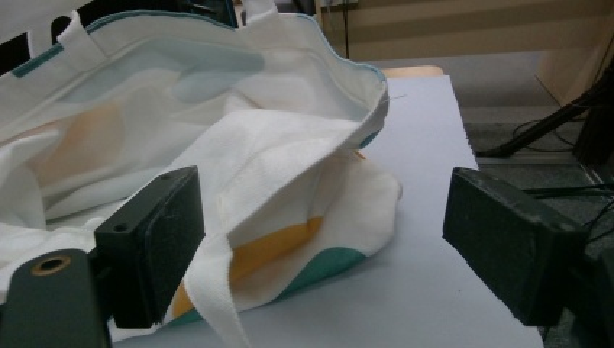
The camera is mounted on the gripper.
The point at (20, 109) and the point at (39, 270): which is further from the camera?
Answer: the point at (20, 109)
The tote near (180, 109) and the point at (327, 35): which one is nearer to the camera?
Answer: the tote near (180, 109)
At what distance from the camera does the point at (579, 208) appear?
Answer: 1071 millimeters
